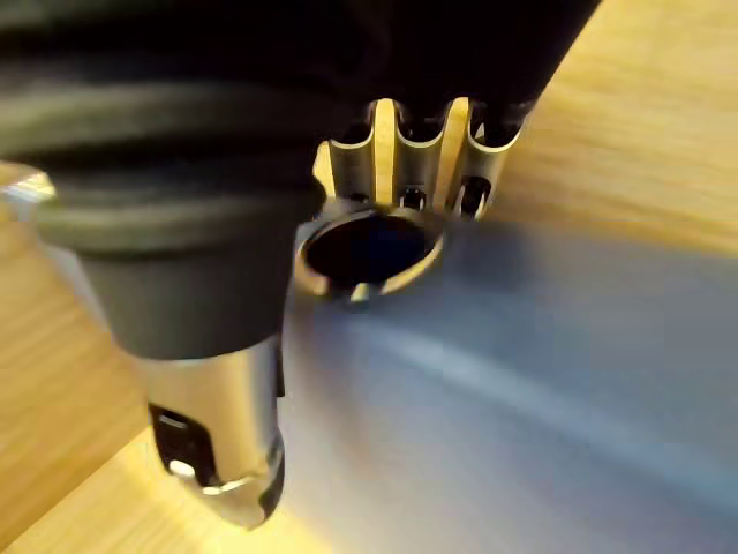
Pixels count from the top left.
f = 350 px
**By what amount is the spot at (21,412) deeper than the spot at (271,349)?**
about 17.7cm

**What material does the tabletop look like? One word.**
Wood

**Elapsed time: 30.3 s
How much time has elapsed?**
The elapsed time is 30.3 s.

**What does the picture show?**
It shows a close, blurry view of dark and metallic gripper parts over a blue-grey surface and a light wood-grain background.

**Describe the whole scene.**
A dark, ribbed part with a shiny metal tip fills the left side of the view, with several metal pieces near the top. Beside it is a blurry blue-grey surface, with a dark round opening near its upper left end. A light, yellowish wood-grain surface shows around them.

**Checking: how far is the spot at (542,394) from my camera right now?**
about 9.3cm

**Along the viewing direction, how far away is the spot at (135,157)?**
about 4.3cm

